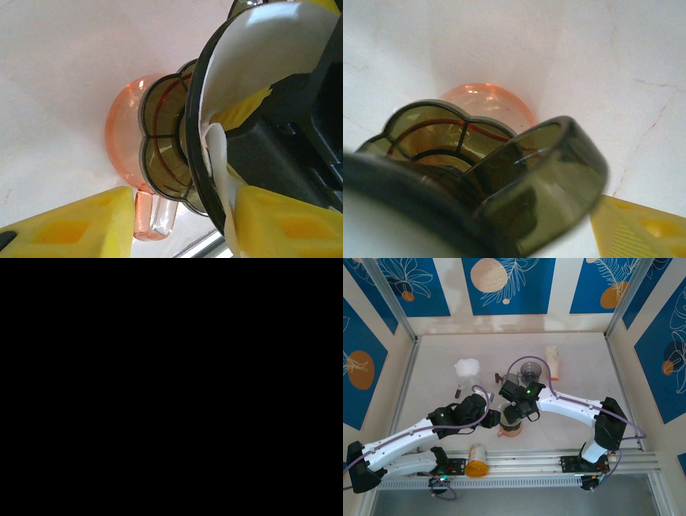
fingertips to the dripper at x=166, y=142 = 70 mm
